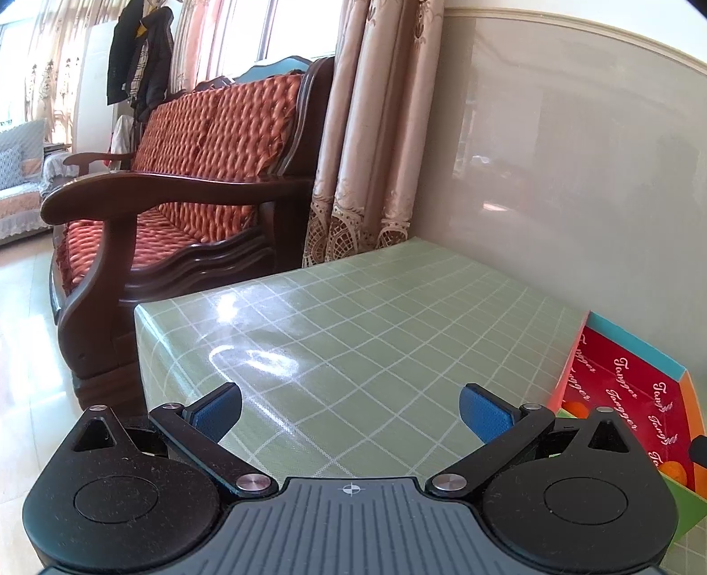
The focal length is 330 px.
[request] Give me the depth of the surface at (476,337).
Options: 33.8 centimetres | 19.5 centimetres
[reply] 33.8 centimetres
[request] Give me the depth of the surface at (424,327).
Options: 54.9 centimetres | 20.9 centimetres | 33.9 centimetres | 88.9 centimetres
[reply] 33.9 centimetres
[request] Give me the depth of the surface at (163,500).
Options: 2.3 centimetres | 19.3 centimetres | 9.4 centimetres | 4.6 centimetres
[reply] 4.6 centimetres
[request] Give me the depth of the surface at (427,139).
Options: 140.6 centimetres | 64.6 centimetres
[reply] 64.6 centimetres
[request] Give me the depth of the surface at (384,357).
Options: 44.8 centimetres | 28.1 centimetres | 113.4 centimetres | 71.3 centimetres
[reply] 28.1 centimetres
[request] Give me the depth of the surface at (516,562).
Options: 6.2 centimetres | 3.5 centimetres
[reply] 3.5 centimetres
